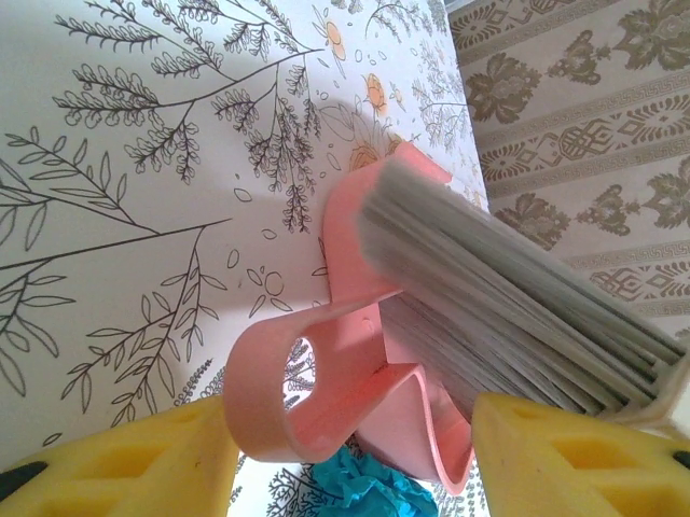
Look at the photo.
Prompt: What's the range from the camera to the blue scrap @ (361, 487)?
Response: 130 mm

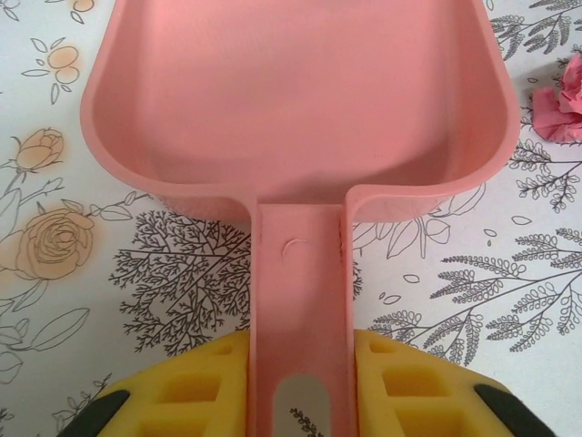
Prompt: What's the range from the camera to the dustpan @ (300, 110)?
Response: 139 mm

